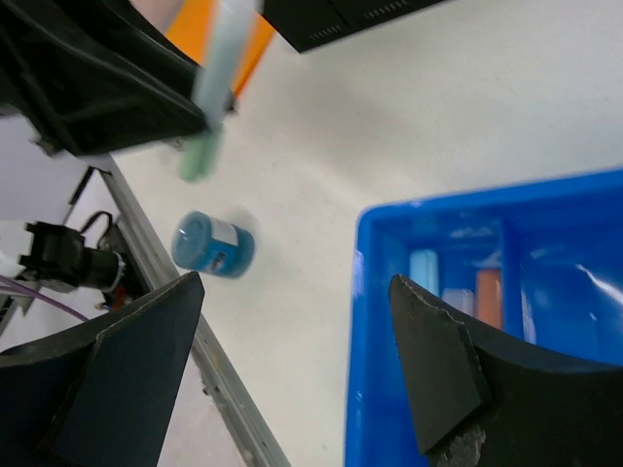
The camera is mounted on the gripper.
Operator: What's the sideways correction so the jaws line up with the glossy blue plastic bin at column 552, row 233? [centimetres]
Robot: 16.8 centimetres to the right.
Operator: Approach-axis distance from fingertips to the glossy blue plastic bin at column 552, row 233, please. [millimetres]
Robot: About 83 millimetres.
